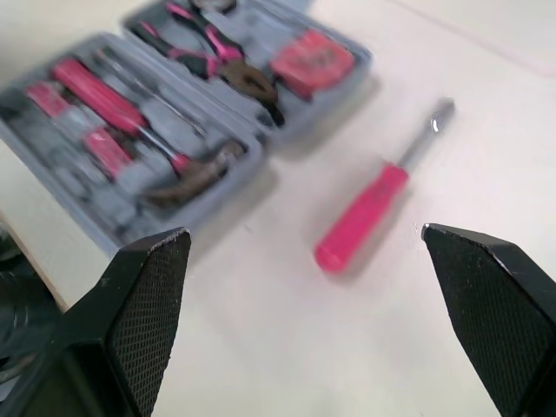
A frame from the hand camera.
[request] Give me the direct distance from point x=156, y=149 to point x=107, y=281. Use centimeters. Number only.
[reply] 19.0
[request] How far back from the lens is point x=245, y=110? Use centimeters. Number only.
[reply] 24.9
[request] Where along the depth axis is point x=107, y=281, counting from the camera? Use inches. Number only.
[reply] 2.6
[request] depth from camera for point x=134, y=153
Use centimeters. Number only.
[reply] 24.0
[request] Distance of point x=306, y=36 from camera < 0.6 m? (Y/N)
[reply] Y
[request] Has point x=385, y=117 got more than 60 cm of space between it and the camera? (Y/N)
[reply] N
